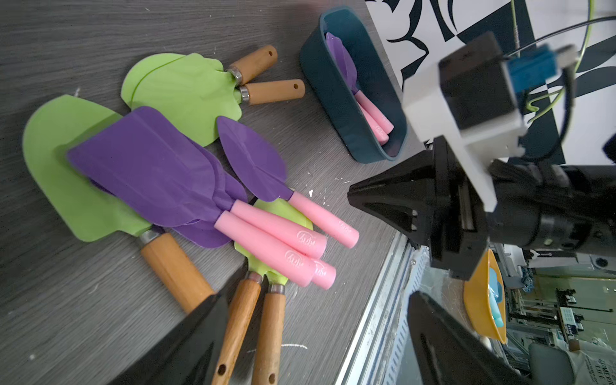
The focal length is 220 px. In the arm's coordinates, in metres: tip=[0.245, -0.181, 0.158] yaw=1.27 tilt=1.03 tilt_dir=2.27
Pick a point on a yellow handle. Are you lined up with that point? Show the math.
Yellow handle: pixel (167, 260)
Going straight down, the gripper lands at: (209, 285)
Offset right in the picture: about -0.041 m
Offset up in the picture: about 0.020 m
Picture right, in the arm's axes = (cos(yaw), sin(yaw)) = (cos(1.27), sin(1.27)) = (0.296, 0.955)
Picture up, in the arm's axes = (-sin(yaw), cos(yaw)) = (-0.955, 0.296)
Move = offset right * picture right + offset up * picture up = -0.041 * (0.296, 0.955) + 0.020 * (-0.955, 0.296) = (-0.031, -0.033) m
New position = tip + move = (0.245, -0.181) + (-0.031, -0.033) = (0.214, -0.214) m
Distance to move = sqrt((-0.031)^2 + (-0.033)^2) = 0.045 m
Lined up (within 0.02 m)? 0.045 >= 0.02, so no
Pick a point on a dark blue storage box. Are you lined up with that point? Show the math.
Dark blue storage box: pixel (338, 21)
Going straight down, the gripper lands at: (209, 285)
Offset right in the picture: about 0.135 m
Offset up in the picture: about 0.381 m
Picture right, in the arm's axes = (cos(yaw), sin(yaw)) = (cos(1.27), sin(1.27)) = (0.296, 0.955)
Picture up, in the arm's axes = (-sin(yaw), cos(yaw)) = (-0.955, 0.296)
Move = offset right * picture right + offset up * picture up = 0.135 * (0.296, 0.955) + 0.381 * (-0.955, 0.296) = (-0.324, 0.242) m
New position = tip + move = (0.245, -0.181) + (-0.324, 0.242) = (-0.079, 0.061) m
Distance to move = sqrt((-0.324)^2 + 0.242^2) = 0.404 m
Lined up (within 0.02 m)? 0.404 >= 0.02, so no
